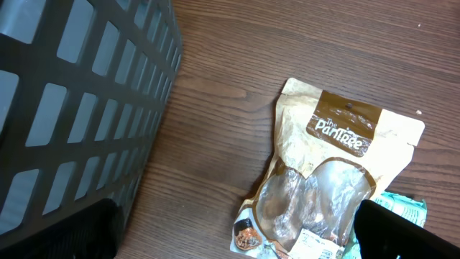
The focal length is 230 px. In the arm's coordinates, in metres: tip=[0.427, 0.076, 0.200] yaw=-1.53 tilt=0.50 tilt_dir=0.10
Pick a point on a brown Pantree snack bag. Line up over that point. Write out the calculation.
Brown Pantree snack bag: at (346, 141)
Where the gripper would land: (234, 163)
Gap right in the picture ≈ 0.125 m
Gap up in the picture ≈ 0.031 m
Picture right, in the arm's axes = (cos(yaw), sin(yaw)) = (cos(-1.53), sin(-1.53)) = (0.041, -0.999)
Picture up, in the arm's axes = (-sin(yaw), cos(yaw)) = (0.999, 0.041)
Move = gap right × picture right + gap up × picture up = 0.125 × (0.041, -0.999) + 0.031 × (0.999, 0.041) = (0.036, -0.124) m
Target = tip + move = (0.427, 0.076) + (0.036, -0.124) = (0.463, -0.048) m
Distance to move = √(0.036² + (-0.124)²) = 0.129 m
Already lined up (within 0.02 m)? 0.129 ≥ 0.02, so no
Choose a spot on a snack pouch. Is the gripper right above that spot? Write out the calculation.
Snack pouch: at (411, 208)
Where the gripper would land: (234, 163)
Gap right in the picture ≈ 0.201 m
Gap up in the picture ≈ -0.045 m
Picture right, in the arm's axes = (cos(yaw), sin(yaw)) = (cos(-1.53), sin(-1.53)) = (0.041, -0.999)
Picture up, in the arm's axes = (-sin(yaw), cos(yaw)) = (0.999, 0.041)
Move = gap right × picture right + gap up × picture up = 0.201 × (0.041, -0.999) + (-0.045) × (0.999, 0.041) = (-0.037, -0.203) m
Target = tip + move = (0.427, 0.076) + (-0.037, -0.203) = (0.390, -0.127) m
Distance to move = √((-0.037)² + (-0.203)²) = 0.206 m
Lined up (within 0.02 m)? 0.206 ≥ 0.02, so no
